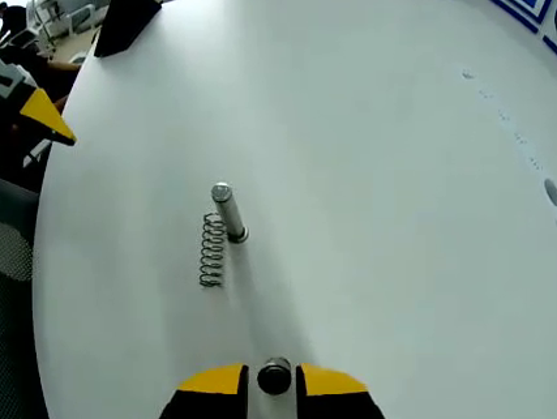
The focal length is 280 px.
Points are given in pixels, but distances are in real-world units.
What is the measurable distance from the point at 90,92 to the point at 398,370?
0.477m

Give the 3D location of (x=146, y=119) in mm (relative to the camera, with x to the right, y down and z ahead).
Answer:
(-140, -100, 262)

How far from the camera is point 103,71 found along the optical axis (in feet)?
1.088

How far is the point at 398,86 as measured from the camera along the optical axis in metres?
0.283

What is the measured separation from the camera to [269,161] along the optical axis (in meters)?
0.228

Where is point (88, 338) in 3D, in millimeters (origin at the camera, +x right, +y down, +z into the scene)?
(-148, 96, 158)

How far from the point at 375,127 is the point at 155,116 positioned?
8.79 inches

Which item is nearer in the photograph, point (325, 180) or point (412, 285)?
point (412, 285)

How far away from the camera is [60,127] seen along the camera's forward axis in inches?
4.41

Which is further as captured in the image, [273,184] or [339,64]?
[339,64]

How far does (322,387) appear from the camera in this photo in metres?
0.079

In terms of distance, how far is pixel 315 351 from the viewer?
0.519ft

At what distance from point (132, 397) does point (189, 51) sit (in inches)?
15.77

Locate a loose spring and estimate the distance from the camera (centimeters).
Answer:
(210, 248), 19.1 centimeters

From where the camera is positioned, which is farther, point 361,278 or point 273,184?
point 273,184

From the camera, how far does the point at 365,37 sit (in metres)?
0.343

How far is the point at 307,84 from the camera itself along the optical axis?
0.278 meters

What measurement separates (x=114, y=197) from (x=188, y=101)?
12.9cm
